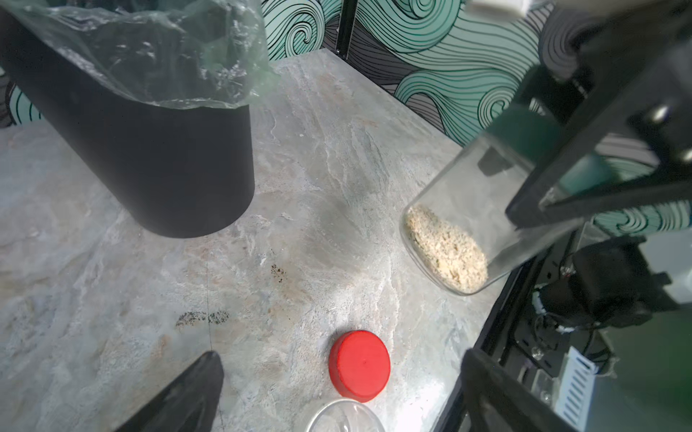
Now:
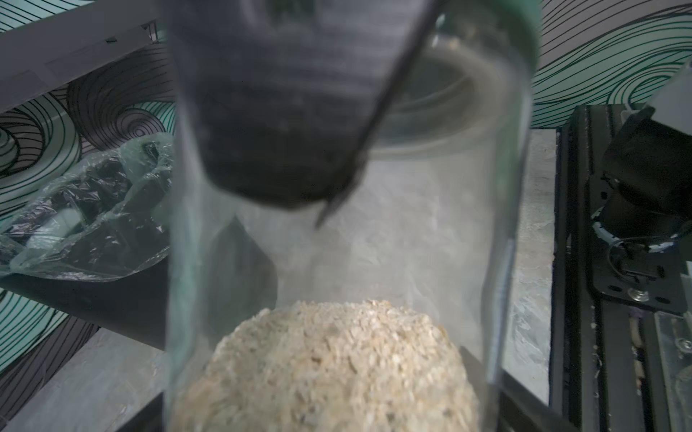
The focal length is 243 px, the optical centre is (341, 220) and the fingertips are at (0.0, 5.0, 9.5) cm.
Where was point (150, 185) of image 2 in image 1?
[217, 14]
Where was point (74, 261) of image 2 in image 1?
[94, 45]
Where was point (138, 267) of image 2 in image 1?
[161, 101]
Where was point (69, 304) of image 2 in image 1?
[45, 88]
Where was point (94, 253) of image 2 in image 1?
[120, 51]
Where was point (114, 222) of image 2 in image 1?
[163, 31]
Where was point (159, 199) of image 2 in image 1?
[216, 37]
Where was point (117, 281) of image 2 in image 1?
[129, 101]
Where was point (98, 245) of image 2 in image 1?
[129, 44]
